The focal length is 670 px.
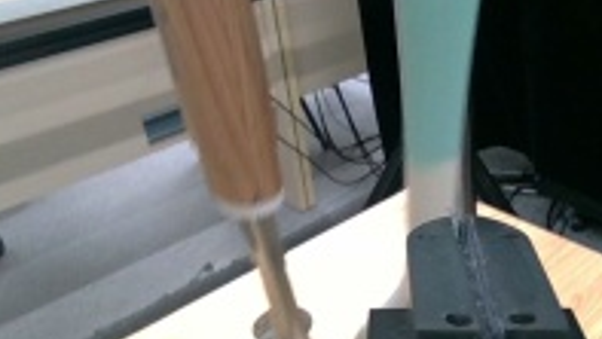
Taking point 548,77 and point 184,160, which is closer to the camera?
point 548,77

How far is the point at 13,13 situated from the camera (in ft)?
4.244

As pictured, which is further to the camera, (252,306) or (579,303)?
(252,306)

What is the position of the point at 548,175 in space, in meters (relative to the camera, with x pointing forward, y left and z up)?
(1.501, -0.580, -0.012)

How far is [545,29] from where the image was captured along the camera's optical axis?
4.425ft

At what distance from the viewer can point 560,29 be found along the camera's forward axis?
51.63 inches

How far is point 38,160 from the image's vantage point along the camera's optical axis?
4.744ft

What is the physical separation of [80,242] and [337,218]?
69.6cm

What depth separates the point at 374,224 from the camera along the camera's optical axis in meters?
0.649

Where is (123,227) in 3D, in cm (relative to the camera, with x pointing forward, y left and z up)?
(192.1, 48.4, -16.6)

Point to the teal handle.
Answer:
(438,7)

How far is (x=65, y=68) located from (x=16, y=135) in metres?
0.164

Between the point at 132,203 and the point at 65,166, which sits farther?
the point at 132,203

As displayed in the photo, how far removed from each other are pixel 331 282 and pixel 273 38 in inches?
44.19

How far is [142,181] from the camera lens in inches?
85.14

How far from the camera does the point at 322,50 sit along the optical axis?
1.710 meters

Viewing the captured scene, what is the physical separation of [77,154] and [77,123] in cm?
6.6

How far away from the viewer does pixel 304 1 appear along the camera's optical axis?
1.632m
